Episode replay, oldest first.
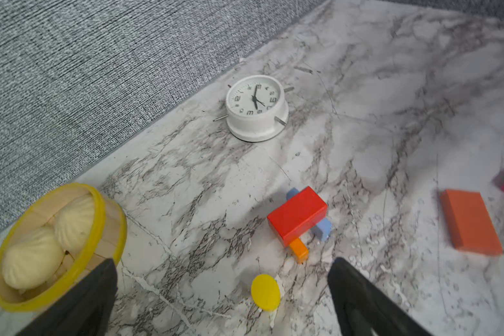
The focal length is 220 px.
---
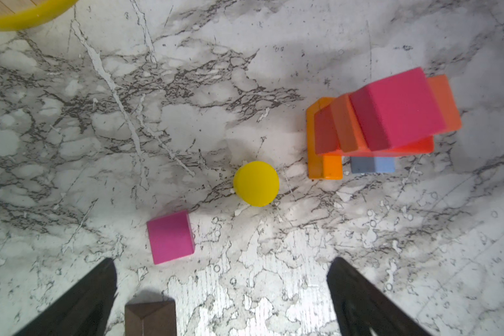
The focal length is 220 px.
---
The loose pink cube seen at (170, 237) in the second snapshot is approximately 32mm in width.
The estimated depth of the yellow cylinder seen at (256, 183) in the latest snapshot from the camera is 152mm.
